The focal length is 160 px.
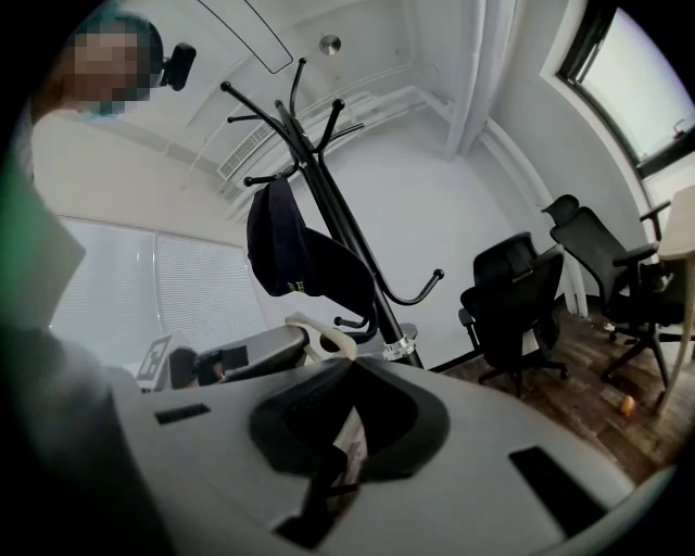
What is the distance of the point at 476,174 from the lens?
1347 millimetres

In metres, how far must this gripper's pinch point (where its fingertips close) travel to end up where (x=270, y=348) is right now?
0.064

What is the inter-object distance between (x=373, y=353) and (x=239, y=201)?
2.285 m

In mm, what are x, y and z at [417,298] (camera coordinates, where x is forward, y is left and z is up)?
(270, -113, -38)

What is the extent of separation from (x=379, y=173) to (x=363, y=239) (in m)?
1.834

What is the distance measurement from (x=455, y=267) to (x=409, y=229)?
22.75 inches

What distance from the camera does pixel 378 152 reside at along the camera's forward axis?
67.20 inches

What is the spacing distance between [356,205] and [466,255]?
126.1cm

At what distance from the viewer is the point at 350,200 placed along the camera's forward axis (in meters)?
1.801

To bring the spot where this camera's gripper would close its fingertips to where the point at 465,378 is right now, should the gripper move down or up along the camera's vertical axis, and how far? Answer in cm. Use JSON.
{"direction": "down", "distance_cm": 85.8}

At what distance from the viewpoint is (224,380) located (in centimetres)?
9.6

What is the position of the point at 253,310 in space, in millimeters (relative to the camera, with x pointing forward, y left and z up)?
(1779, 1177, -412)

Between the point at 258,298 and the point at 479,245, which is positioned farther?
the point at 258,298

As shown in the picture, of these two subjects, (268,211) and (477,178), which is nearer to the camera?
(268,211)

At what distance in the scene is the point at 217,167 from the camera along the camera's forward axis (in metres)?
1.813

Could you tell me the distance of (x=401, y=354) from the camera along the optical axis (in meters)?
0.227

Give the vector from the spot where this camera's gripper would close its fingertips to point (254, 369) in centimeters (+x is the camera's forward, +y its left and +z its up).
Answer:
(0.1, 6.9, -2.1)

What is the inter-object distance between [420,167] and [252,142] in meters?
1.840

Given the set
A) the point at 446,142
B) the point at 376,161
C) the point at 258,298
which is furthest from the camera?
the point at 258,298

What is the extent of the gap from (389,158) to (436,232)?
41.52 inches

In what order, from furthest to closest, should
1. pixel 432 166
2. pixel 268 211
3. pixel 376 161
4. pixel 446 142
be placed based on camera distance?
pixel 376 161
pixel 432 166
pixel 446 142
pixel 268 211

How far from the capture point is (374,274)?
0.858ft

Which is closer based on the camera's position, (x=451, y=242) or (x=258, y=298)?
(x=451, y=242)

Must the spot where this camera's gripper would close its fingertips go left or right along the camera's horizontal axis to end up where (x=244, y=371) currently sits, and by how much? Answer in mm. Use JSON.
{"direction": "left", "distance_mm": 75}

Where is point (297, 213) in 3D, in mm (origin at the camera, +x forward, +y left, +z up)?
(207, 73, 84)

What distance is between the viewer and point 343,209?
27.4 centimetres

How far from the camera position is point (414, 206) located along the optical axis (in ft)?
5.097
